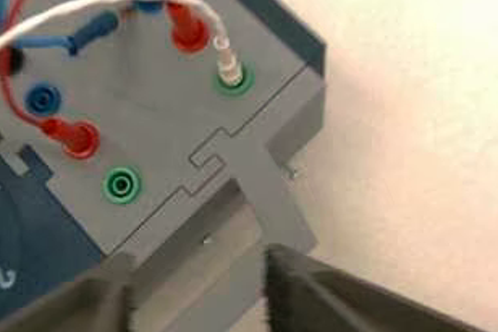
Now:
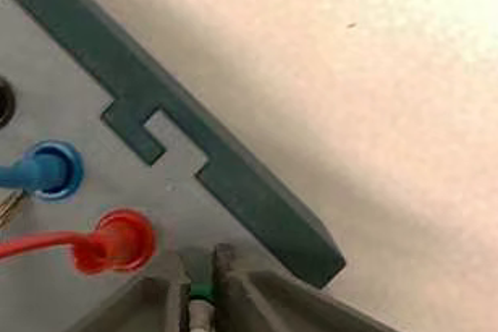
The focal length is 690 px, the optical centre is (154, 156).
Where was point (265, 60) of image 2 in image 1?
out of view
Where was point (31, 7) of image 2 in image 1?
out of view
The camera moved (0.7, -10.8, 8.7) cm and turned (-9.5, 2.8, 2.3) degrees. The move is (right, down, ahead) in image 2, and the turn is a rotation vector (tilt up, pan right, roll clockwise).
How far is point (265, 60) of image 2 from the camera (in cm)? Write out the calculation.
Match in image 1: out of view, so can't triangulate
Depth by eye ~ 23.7 cm
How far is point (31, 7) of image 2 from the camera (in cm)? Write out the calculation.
Match in image 1: out of view, so can't triangulate
Depth by eye ~ 16.4 cm
